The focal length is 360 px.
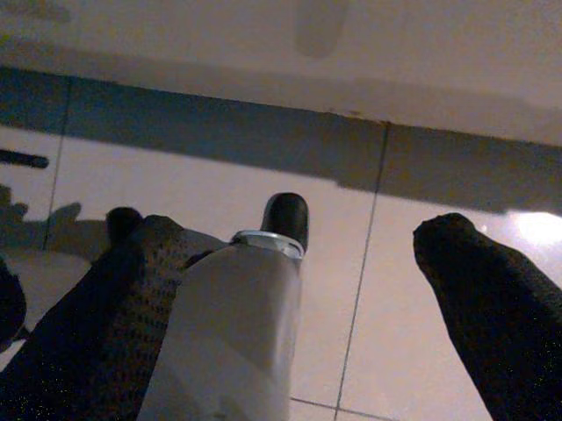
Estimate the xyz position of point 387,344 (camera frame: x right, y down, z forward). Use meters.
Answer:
(0.173, 0.227, 0.576)

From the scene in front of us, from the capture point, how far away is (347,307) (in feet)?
1.915

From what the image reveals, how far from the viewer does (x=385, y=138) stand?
0.574 m

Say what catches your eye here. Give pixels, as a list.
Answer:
- grey black-tipped cylinder [238, 325]

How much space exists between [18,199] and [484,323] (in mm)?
789

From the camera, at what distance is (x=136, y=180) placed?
0.624 meters

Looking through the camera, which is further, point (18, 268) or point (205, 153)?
point (205, 153)

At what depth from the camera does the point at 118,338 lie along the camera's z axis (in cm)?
6.3

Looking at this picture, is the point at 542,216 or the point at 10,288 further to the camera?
the point at 542,216

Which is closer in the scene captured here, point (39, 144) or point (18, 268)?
point (18, 268)

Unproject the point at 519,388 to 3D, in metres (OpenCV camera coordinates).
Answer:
(0.043, 0.033, 0.063)

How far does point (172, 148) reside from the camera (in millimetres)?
622

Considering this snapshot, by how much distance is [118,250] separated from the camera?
8.1 centimetres

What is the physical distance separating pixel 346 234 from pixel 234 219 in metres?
0.189

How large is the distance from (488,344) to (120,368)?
0.071m

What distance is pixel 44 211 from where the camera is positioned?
2.123ft

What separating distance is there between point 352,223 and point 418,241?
489mm

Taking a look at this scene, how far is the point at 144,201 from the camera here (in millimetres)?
621
